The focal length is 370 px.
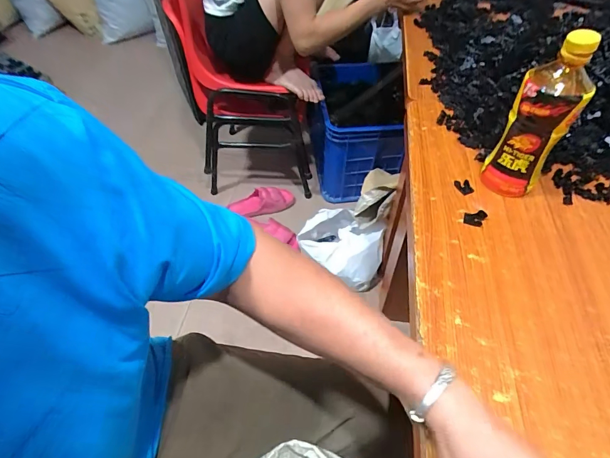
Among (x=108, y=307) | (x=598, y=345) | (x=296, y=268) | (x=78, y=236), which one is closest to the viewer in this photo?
(x=78, y=236)

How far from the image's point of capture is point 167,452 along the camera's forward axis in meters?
0.394

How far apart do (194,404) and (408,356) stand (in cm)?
26.8

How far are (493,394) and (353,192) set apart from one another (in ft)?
3.288

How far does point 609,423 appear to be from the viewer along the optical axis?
1.073 ft

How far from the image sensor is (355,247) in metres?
1.042

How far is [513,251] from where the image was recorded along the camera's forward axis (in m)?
0.455

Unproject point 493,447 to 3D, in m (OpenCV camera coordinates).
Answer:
(0.121, 0.140, 0.240)

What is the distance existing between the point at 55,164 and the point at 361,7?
825 mm

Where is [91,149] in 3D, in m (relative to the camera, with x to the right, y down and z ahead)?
(-0.118, -0.044, 0.207)

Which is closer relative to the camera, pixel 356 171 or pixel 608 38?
pixel 608 38

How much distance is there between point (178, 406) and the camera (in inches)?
16.53

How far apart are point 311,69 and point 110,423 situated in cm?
138.4

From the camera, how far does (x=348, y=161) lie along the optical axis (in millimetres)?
1208

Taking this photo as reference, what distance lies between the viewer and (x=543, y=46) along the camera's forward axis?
586 millimetres

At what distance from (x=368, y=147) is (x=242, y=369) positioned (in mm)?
878

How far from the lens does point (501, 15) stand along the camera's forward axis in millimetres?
916

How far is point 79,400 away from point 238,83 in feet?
3.229

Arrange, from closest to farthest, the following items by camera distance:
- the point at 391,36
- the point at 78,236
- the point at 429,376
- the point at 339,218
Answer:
1. the point at 78,236
2. the point at 429,376
3. the point at 339,218
4. the point at 391,36

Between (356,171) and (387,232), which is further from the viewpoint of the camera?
(356,171)

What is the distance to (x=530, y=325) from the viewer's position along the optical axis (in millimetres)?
387

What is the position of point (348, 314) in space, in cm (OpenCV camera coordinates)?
(3.6, 7.0, 30.6)

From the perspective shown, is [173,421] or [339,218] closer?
[173,421]
